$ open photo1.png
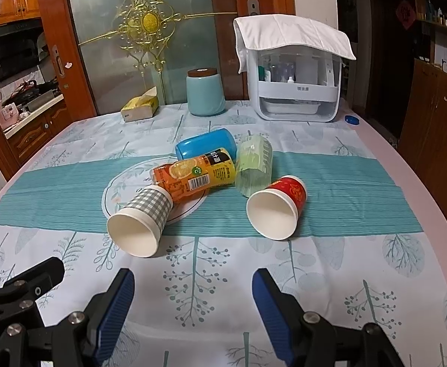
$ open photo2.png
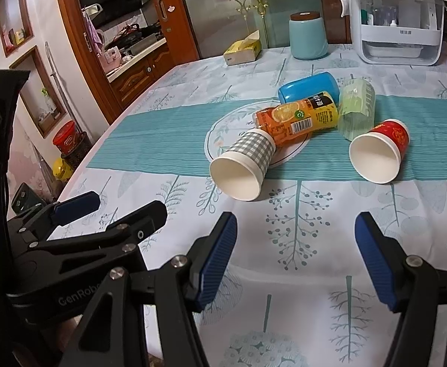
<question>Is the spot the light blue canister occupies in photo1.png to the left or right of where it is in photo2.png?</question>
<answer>left</answer>
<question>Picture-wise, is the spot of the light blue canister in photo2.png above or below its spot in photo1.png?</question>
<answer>above</answer>
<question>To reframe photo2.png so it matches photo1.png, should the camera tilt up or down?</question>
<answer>up</answer>
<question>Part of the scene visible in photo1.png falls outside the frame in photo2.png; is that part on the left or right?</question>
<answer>right</answer>
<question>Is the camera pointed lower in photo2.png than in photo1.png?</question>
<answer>yes</answer>
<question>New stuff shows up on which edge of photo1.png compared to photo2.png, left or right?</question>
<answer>right</answer>
